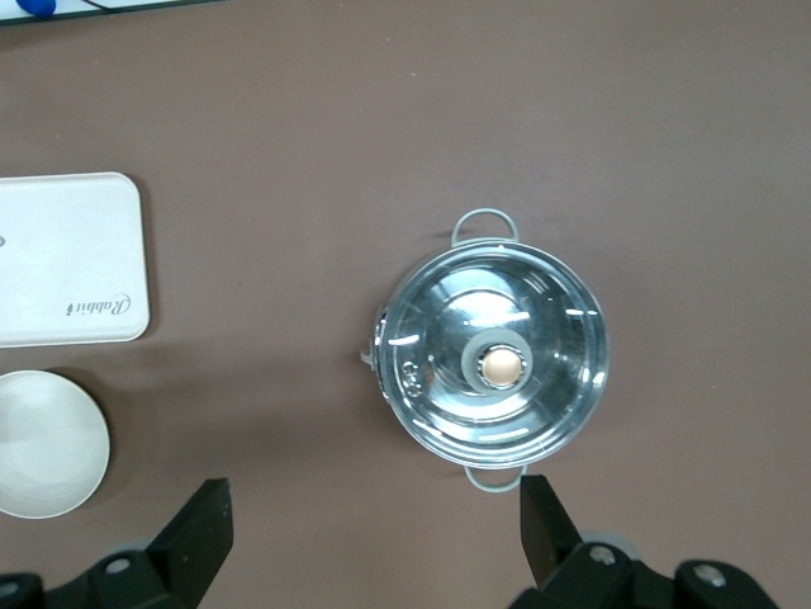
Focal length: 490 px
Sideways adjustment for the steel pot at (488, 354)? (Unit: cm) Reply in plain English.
Relative to the jaws, the side-to-side position of the steel pot is 8.9 cm to the right.

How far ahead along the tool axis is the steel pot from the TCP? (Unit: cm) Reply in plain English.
Along the tool axis, the steel pot sits beyond the tool tip by 30.0 cm.

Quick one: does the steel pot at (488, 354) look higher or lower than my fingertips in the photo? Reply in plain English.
The steel pot at (488, 354) is higher in the photo.

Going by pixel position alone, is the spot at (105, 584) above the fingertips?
No.

